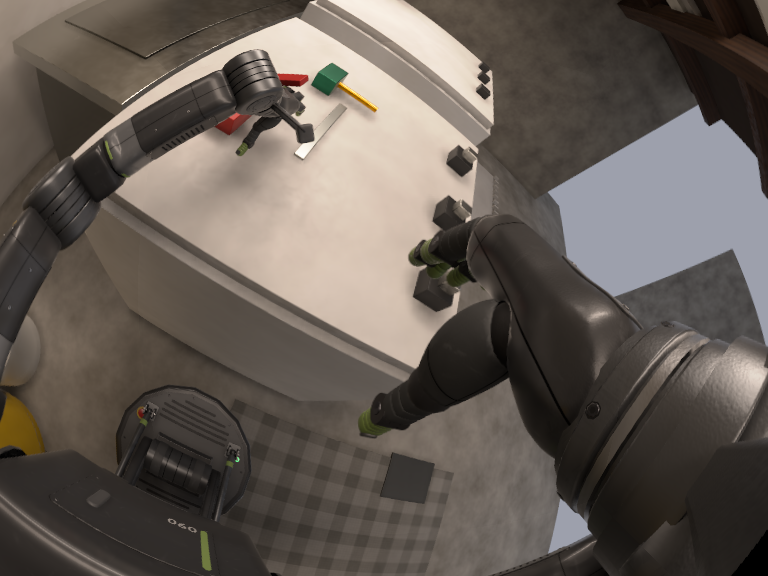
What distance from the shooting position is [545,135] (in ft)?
10.025

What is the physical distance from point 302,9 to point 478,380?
1821 millimetres

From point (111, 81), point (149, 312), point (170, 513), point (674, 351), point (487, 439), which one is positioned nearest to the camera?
point (674, 351)

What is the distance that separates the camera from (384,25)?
99.1 centimetres

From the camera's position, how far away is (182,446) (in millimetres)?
806

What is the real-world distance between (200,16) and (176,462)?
63.10 inches

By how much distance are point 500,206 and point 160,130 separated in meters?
3.313

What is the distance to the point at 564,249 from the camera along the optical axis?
394.0 centimetres

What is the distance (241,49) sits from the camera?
60.6 cm

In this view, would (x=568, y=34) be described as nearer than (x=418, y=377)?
No

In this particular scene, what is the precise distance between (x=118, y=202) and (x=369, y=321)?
1.676ft

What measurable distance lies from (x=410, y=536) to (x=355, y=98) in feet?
6.746

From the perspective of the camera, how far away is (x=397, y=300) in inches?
24.58

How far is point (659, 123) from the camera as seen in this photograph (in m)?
2.251

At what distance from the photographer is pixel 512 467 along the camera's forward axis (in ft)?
6.632

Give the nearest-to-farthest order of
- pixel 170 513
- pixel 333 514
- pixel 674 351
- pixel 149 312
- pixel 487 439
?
pixel 674 351 → pixel 170 513 → pixel 149 312 → pixel 333 514 → pixel 487 439

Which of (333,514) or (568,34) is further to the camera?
(568,34)

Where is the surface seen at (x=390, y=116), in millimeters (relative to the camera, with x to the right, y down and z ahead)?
(19, -512, 839)

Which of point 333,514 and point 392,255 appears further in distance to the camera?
point 333,514

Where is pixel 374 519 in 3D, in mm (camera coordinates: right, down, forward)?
(-50, 1217, 1333)

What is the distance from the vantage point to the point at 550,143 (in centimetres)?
311.4

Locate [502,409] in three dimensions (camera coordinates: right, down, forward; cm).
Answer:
(90.2, 92.5, 214.5)

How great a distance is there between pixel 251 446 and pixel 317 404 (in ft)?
1.267
